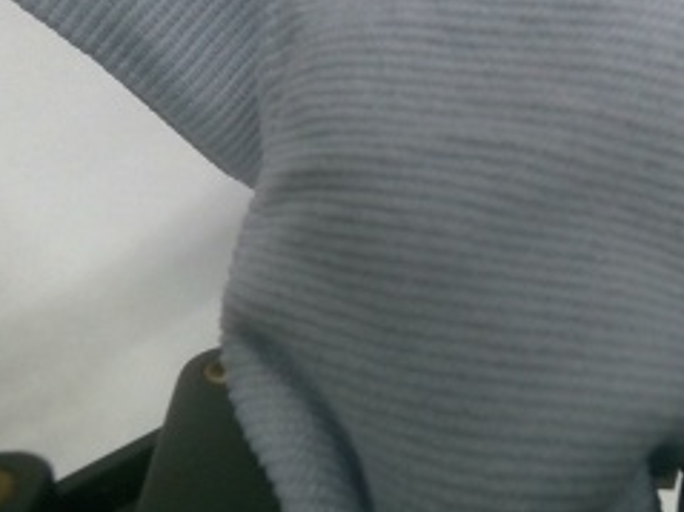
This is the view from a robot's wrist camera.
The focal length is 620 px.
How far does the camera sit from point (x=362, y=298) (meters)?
Approximately 0.062 meters
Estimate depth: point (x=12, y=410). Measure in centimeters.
Approximately 22.8 centimeters
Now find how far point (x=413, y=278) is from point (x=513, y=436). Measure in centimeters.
Approximately 1.7 centimeters
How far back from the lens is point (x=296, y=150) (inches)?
Approximately 2.6 inches
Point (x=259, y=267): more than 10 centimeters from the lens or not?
Nope
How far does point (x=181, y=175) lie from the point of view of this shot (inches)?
Approximately 9.7 inches
